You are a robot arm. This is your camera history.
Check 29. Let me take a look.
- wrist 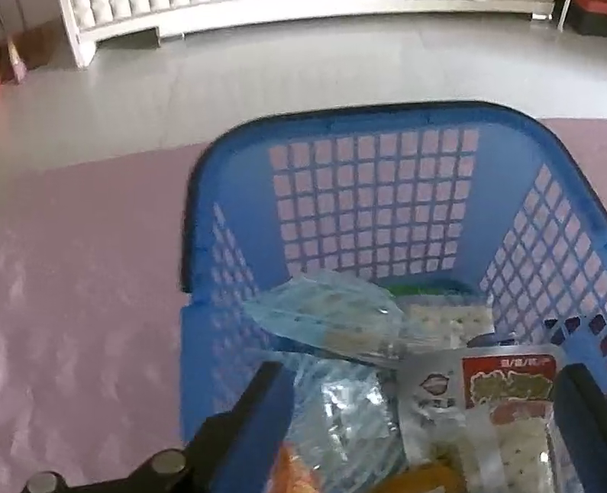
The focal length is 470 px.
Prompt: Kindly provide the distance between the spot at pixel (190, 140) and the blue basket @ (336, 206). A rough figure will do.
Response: around 95 centimetres

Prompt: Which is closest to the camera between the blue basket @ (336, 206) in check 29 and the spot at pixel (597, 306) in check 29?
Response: the spot at pixel (597, 306) in check 29

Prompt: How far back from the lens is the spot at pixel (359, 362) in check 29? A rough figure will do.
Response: around 23 centimetres

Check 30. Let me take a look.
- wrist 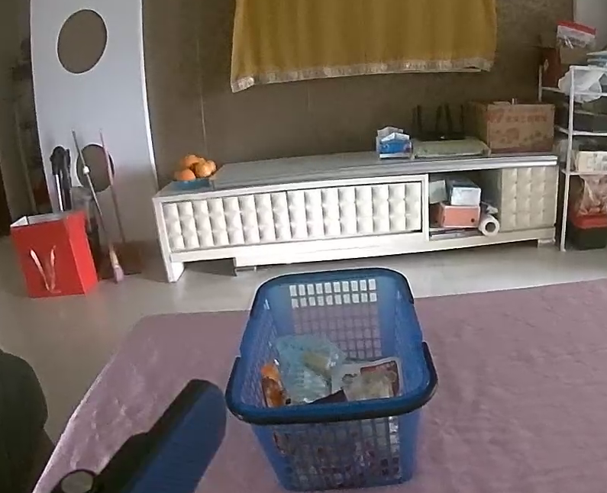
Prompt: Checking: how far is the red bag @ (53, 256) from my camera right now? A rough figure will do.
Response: around 190 centimetres

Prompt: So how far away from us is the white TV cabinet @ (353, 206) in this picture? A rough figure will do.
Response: around 185 centimetres

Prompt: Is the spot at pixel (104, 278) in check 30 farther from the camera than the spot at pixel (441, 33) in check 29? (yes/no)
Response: yes

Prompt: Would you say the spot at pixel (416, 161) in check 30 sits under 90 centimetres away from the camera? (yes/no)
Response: no

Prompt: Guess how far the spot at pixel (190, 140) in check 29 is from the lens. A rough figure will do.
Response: around 113 centimetres

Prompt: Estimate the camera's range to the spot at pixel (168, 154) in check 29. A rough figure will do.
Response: around 41 centimetres

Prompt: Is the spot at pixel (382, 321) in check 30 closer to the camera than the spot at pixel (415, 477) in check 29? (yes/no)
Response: no

